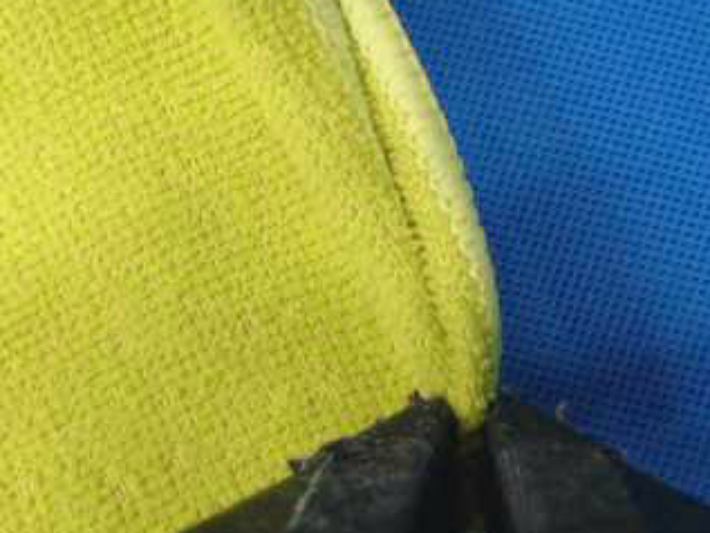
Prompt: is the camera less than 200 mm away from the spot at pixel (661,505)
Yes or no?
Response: Yes.

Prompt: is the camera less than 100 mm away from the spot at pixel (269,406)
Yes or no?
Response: No.

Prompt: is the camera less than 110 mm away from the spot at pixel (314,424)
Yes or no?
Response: No.

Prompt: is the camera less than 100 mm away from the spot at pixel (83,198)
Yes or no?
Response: No.

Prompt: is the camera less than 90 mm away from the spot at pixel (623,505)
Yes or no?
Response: No.

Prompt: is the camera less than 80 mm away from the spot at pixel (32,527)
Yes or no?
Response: No.

